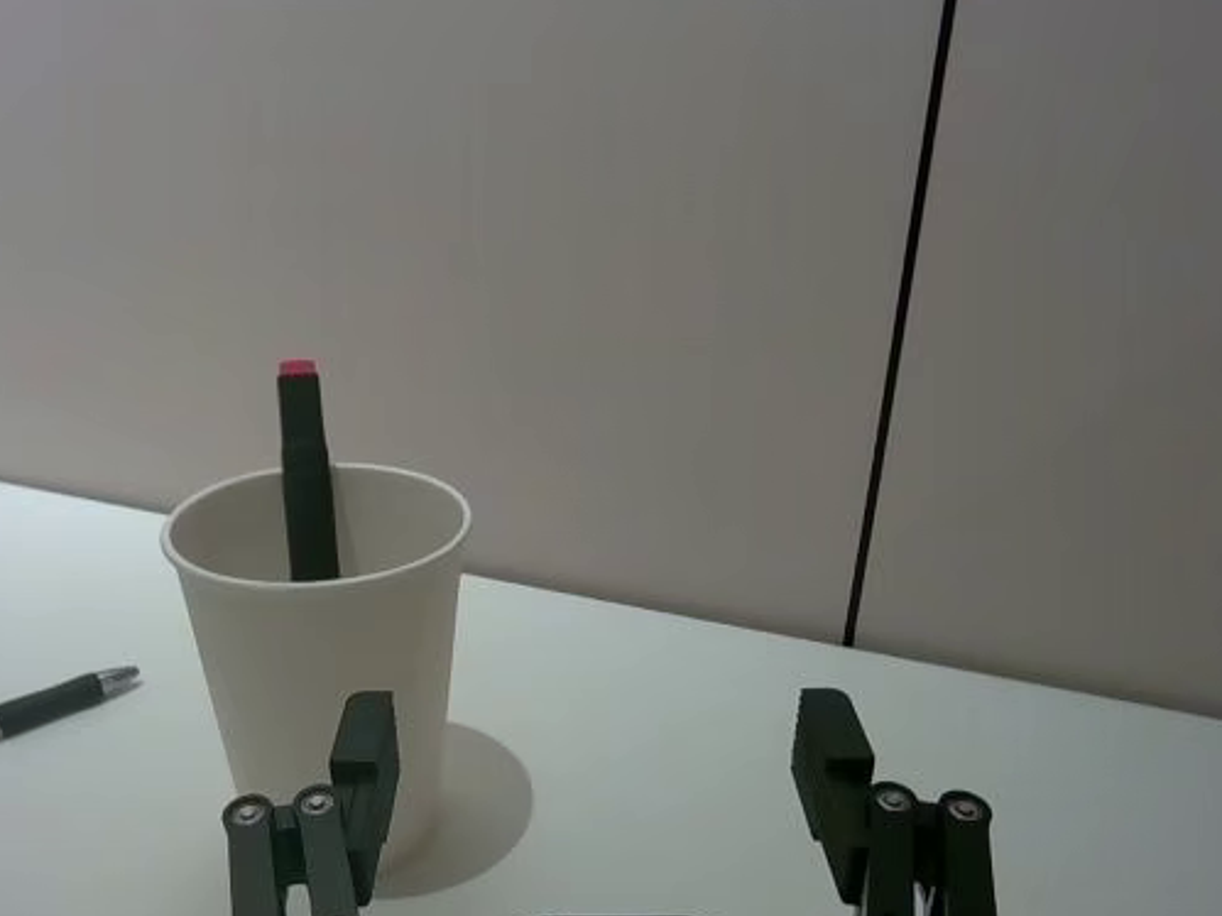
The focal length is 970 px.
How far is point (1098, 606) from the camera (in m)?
0.40
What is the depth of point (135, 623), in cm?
44.7
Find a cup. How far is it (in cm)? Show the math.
Pixel: (290, 650)
Endpoints: (196, 644), (449, 673)
Apparent size = sqrt((449 - 196)^2 + (673 - 644)^2) = 255 px
Physical size: about 7.1 cm
Depth = focal length * physical size / apparent size = 970 * 7.1 / 255 = 27.0 cm
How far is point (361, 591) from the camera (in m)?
0.24
